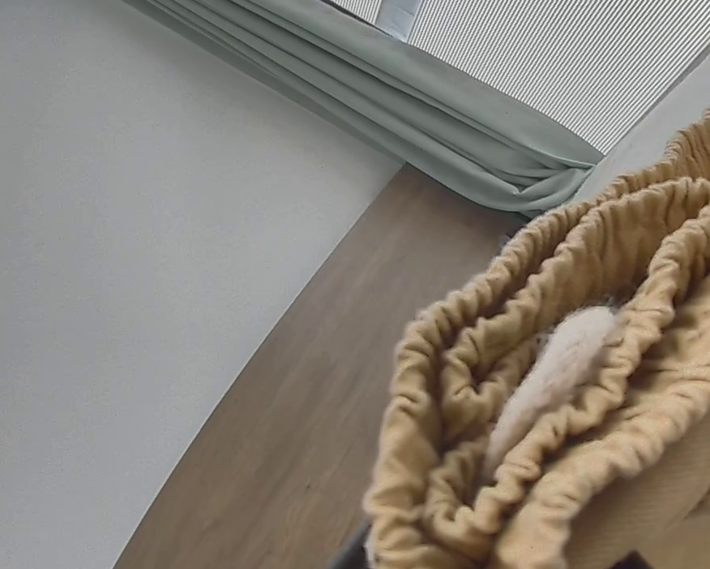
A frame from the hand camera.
<question>depth of point (x=448, y=4)
(Unit: centimeters)</question>
<answer>99</answer>
<question>depth of point (x=354, y=297)
(Unit: centimeters)</question>
<answer>108</answer>
<question>depth of point (x=344, y=131)
(Unit: centimeters)</question>
<answer>139</answer>
<question>depth of point (x=103, y=135)
(Unit: centimeters)</question>
<answer>126</answer>
<question>depth of point (x=401, y=254)
(Unit: centimeters)</question>
<answer>116</answer>
